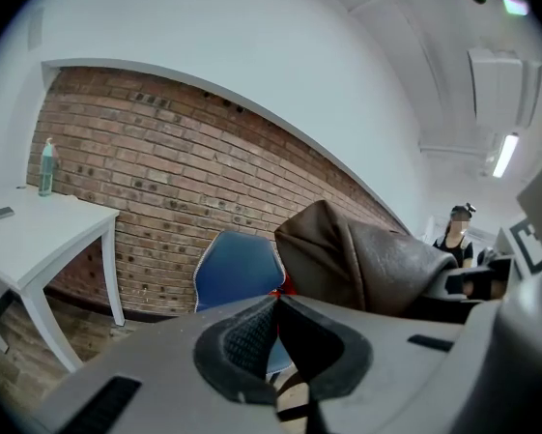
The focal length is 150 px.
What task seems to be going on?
The gripper seems to be handling or moving something near the brown leather-like item, but the exact task isn't clear.
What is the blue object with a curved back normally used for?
Sitting on.
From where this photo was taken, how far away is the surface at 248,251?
Somewhere near 70.2 cm.
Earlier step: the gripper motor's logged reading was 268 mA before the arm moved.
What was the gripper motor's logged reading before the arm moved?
268 mA
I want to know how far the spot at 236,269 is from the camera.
Close to 66.0 cm.
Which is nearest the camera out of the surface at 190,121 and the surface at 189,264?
The surface at 190,121 is the nearer one.
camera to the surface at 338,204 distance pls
118.6 cm.
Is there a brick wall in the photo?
Yes, there is.
